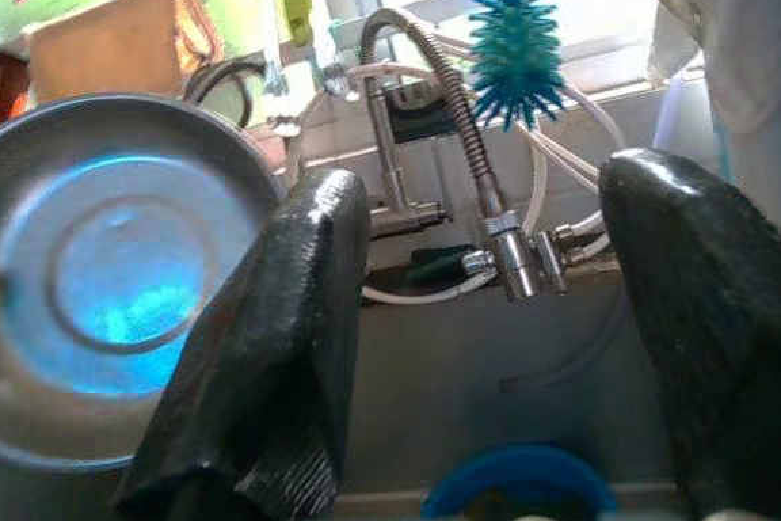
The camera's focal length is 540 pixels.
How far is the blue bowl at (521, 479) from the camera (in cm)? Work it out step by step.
Physical size ≈ 14.4 cm
Endpoints: (441, 482), (598, 477)
Apparent size = √((598 − 441)² + (482 − 477)²) = 157 px
Depth = focal length × physical size / apparent size = 540 × 14.4 / 157 = 49.5 cm
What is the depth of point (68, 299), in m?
0.30
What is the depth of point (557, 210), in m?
0.52
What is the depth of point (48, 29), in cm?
62.6
